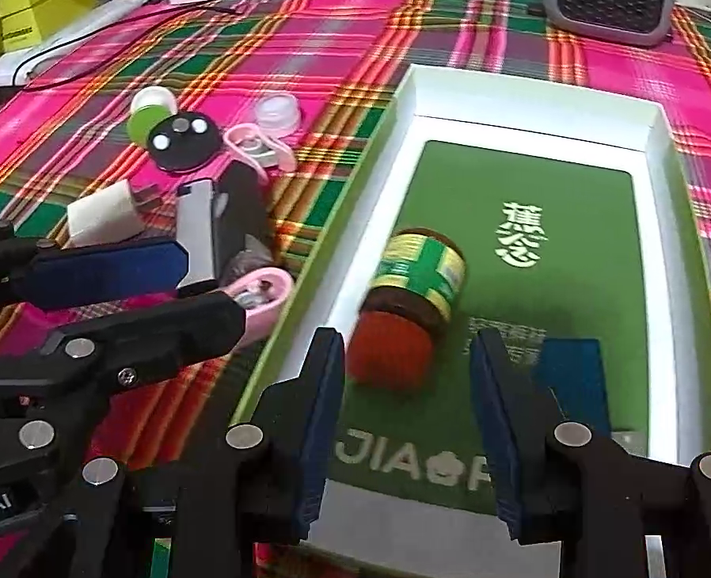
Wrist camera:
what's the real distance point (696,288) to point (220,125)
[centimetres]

29.1cm

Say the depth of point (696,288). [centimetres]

15.2cm

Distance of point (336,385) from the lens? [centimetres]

10.7cm

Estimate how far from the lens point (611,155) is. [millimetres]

240mm

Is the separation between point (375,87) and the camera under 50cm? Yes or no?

yes

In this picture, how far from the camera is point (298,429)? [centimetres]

8.7cm

